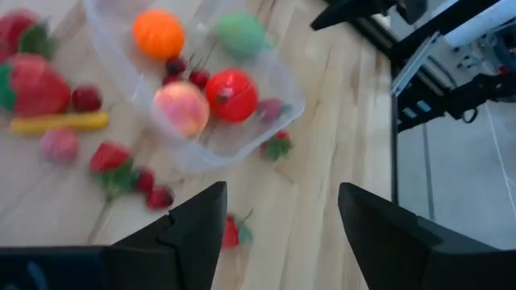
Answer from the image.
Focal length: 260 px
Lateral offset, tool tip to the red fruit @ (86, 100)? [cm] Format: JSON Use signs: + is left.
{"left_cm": 16.0}
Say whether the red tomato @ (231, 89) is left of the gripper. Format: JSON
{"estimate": true}
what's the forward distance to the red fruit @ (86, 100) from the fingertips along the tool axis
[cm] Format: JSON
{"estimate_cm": 12.7}
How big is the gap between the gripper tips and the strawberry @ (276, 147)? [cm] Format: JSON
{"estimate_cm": 20.6}
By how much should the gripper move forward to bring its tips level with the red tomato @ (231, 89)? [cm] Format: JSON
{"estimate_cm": 17.7}
